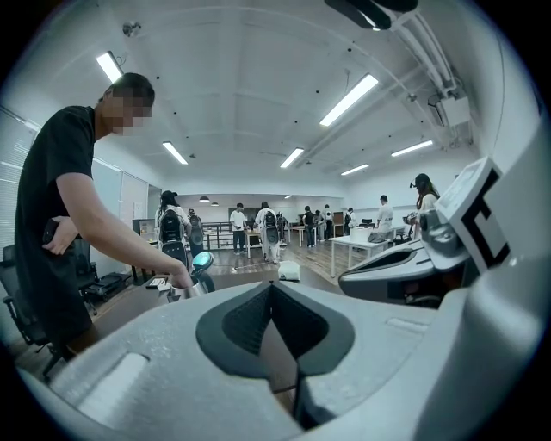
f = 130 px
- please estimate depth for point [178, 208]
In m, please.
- 1.700m.
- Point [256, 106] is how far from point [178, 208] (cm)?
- 282.1cm.
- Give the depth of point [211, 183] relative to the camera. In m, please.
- 4.582m.
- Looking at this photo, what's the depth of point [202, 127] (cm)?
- 291.1cm.
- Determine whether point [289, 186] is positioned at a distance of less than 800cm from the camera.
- Yep.
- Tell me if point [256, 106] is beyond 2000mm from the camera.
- Yep.
